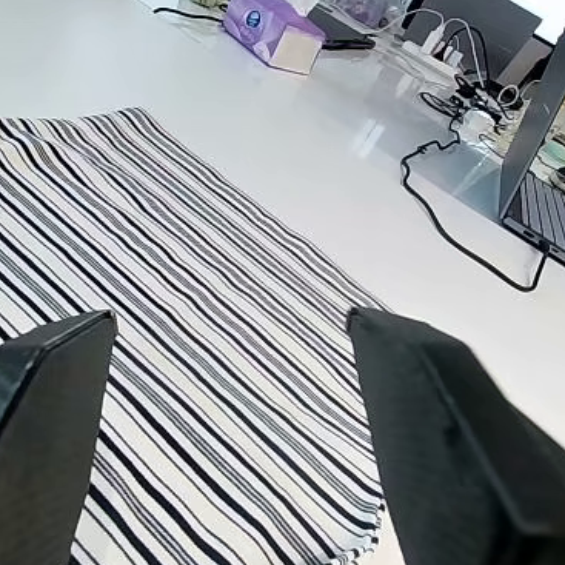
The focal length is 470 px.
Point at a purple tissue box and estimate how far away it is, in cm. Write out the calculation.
Position in the image: (262, 19)
Opposite edges: (253, 53), (291, 7)
Apparent span = √((291 - 253)² + (53 - 7)²) = 60 px
Physical span ≈ 8.1 cm
Depth = focal length × physical span / apparent span = 470 × 8.1 / 60 = 63.5 cm
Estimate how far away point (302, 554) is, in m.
0.185
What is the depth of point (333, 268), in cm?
35.0
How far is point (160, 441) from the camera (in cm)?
19.4
